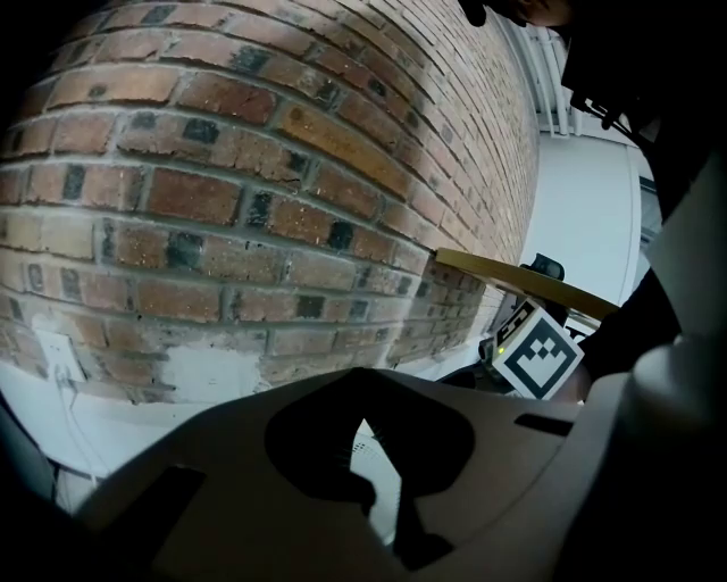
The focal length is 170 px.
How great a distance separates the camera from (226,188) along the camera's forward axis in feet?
0.46

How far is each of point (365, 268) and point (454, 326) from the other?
1.966ft

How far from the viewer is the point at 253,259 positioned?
7.30 inches

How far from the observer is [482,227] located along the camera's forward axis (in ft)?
1.68

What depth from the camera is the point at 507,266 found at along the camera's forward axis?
0.808 feet

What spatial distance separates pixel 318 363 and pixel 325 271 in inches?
7.12

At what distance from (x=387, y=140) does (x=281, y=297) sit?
0.941ft

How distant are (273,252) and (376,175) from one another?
7.37 inches

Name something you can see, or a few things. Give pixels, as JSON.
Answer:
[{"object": "bin", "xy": [383, 483]}]

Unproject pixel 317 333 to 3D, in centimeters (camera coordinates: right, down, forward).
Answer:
(-7.3, 7.8, 28.0)

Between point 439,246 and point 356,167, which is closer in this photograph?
point 356,167

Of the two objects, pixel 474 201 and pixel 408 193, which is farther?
pixel 474 201

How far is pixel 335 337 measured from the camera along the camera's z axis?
1.005 feet

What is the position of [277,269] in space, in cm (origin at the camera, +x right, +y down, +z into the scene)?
(-10.6, -2.2, 20.7)

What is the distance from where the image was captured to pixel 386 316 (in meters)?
0.37

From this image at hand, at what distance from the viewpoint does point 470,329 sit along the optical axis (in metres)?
0.88

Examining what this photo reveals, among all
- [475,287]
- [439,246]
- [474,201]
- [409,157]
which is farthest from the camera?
[475,287]

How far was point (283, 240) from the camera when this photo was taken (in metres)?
0.20
